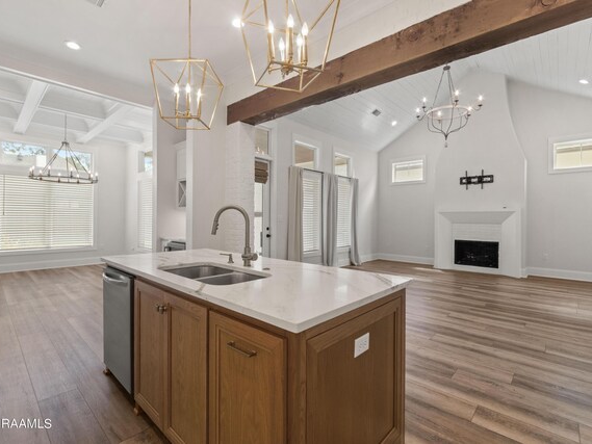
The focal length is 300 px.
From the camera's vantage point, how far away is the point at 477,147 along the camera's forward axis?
6.92 meters

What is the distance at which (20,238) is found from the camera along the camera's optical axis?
650 centimetres

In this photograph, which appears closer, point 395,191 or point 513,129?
point 513,129

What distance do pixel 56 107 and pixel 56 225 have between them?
3299 millimetres

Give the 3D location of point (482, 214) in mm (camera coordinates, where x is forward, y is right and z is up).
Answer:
(6783, 4155, 164)

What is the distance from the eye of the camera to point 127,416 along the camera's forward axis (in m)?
1.91

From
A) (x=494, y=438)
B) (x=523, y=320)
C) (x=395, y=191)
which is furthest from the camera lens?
(x=395, y=191)

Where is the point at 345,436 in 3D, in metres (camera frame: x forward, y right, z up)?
(1.22, 0.20, -0.87)

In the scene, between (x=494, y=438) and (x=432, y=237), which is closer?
(x=494, y=438)

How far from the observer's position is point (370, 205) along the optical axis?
28.7ft

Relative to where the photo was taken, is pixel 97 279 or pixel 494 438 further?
pixel 97 279

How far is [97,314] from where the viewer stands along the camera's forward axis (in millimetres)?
3764

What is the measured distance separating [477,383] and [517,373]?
0.43 m

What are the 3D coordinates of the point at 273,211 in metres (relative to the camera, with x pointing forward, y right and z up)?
(5.89, -0.45, 0.20)

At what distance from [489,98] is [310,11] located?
5681 millimetres

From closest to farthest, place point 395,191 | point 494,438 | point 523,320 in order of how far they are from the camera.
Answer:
point 494,438
point 523,320
point 395,191

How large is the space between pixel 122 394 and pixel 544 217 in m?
7.99

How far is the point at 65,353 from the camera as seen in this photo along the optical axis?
8.98 ft

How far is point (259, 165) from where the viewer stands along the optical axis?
221 inches

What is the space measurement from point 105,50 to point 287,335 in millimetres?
4053

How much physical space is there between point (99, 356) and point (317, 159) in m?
5.51

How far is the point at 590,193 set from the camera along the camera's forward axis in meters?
6.03

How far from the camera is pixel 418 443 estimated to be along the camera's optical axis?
1701 millimetres
